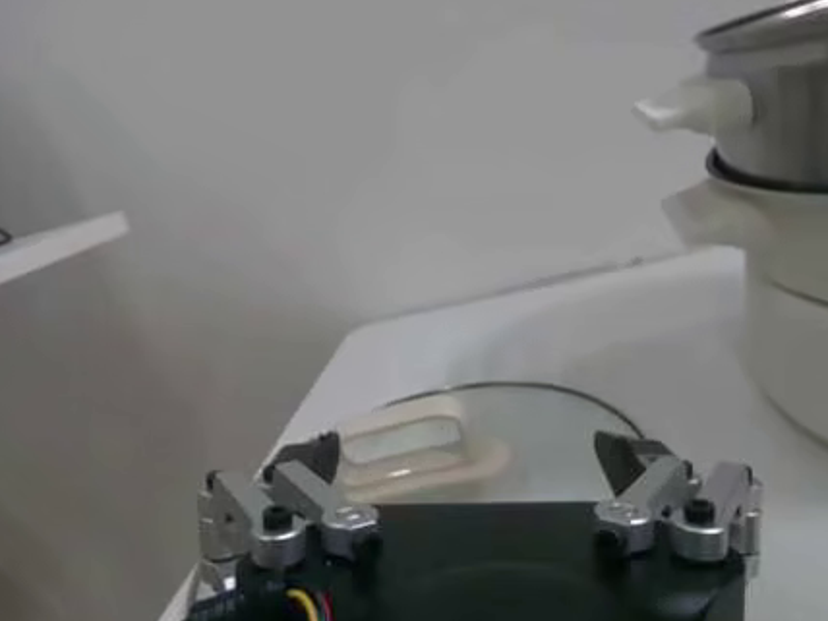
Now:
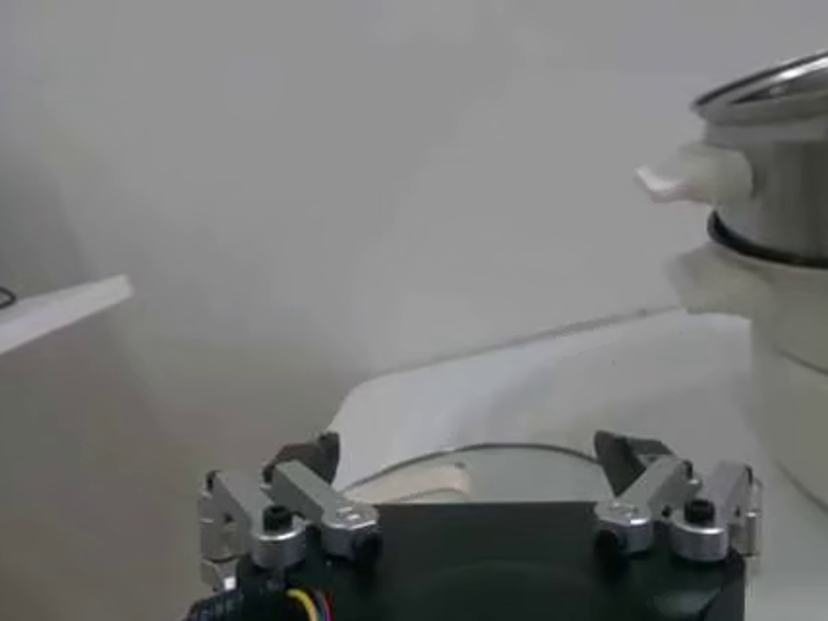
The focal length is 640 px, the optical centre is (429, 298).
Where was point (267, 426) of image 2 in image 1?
[264, 372]
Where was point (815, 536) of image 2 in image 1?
[799, 464]
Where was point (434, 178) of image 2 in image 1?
[432, 123]
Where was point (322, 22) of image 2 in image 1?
out of view
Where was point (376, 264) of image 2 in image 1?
[373, 210]
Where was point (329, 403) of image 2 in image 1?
[325, 346]
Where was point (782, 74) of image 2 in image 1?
[787, 12]
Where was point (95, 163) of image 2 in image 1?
[88, 104]
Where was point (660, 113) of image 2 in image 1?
[662, 58]
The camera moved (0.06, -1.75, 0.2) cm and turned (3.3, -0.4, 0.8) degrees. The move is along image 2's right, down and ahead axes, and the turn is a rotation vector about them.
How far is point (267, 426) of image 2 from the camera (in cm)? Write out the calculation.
In image 1: (264, 372)
Lens distortion: small
Corrected for the turn = (264, 372) rotated by (-3.3, 0.4, -0.8) degrees = (269, 412)
Shift in y = 412 - 426 = -14 px
Pixels from centre = 412 - 298 = 114 px
Depth = (focal length * move down - pixels from centre * move ahead) / shift = (640 * (-1.75) - 114 * 0.2) / (-14) = (-1120 - 22.8) / (-14) = -1142.8 / (-14) = 81.6 cm
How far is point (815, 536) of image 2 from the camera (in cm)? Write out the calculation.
In image 1: (799, 464)
Lens distortion: small
Corrected for the turn = (799, 464) rotated by (-3.3, 0.4, -0.8) degrees = (814, 499)
Shift in y = 499 - 536 = -37 px
Pixels from centre = 499 - 298 = 201 px
Depth = (focal length * move down - pixels from centre * move ahead) / shift = (640 * (-1.75) - 201 * 0.2) / (-37) = (-1120 - 40.2) / (-37) = -1160.2 / (-37) = 31.4 cm
